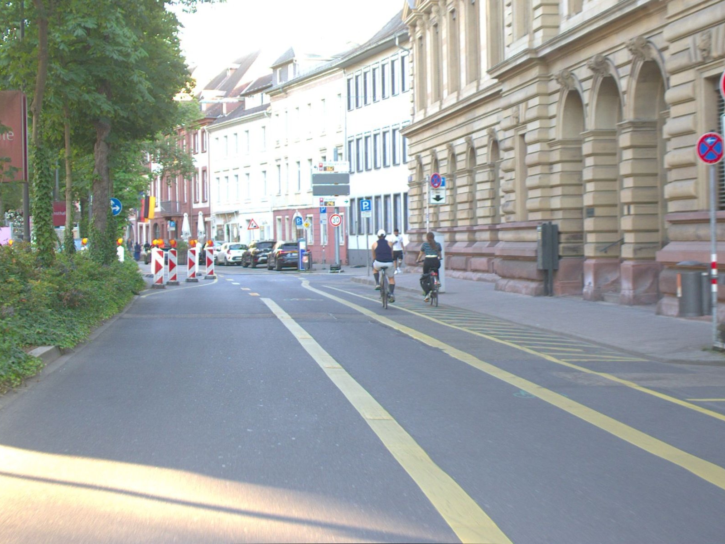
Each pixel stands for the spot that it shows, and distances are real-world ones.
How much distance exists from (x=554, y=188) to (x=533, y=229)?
2166mm

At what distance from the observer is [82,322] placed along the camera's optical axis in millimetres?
21310

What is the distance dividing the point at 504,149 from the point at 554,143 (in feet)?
33.5

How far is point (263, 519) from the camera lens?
846 cm

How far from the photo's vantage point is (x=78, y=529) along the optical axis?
26.3 ft

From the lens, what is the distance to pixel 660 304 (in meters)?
29.7

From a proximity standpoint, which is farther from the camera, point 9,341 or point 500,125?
point 500,125

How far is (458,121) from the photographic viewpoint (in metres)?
54.3

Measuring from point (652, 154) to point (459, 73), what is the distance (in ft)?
83.8

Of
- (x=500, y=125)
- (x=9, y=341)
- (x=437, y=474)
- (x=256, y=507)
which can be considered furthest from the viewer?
(x=500, y=125)

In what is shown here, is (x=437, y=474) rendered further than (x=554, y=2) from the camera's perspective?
No

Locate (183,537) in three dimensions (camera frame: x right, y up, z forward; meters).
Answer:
(-0.91, -1.34, 7.86)

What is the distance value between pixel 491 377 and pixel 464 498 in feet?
25.6

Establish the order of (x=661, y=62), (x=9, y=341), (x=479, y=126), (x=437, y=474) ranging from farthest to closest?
(x=479, y=126) > (x=661, y=62) > (x=9, y=341) > (x=437, y=474)

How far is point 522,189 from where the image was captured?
40243 millimetres

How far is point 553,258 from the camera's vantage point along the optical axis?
3658 centimetres

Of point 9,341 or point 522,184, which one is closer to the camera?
point 9,341

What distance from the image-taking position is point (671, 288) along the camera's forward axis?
99.0ft

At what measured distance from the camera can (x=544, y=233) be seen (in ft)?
123

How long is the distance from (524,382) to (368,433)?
4.64 meters

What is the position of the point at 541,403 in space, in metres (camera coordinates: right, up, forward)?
(1.64, -1.20, 14.30)

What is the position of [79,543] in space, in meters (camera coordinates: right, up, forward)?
(-1.40, -1.34, 7.71)

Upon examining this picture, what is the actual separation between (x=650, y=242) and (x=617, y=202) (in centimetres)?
294
